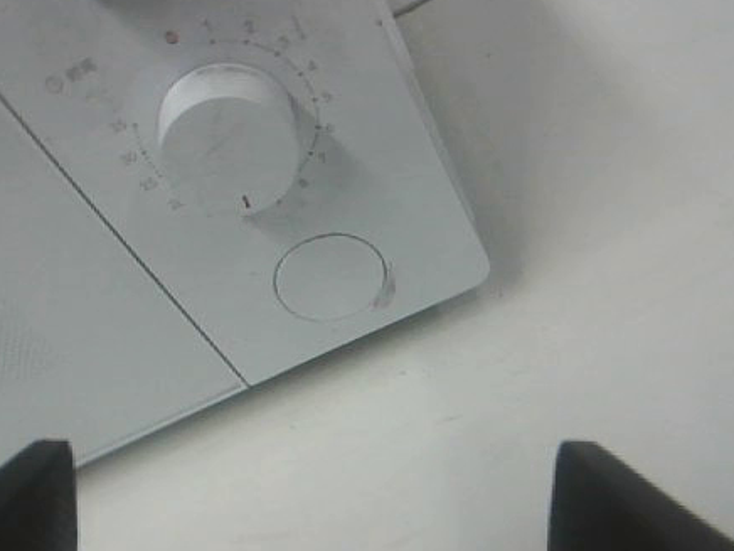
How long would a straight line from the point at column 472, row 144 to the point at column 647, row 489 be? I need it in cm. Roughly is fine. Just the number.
27
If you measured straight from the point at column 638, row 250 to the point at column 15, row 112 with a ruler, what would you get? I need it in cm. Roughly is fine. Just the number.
19
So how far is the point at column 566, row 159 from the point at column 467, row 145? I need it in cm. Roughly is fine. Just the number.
5
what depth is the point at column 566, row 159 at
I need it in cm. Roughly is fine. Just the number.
33
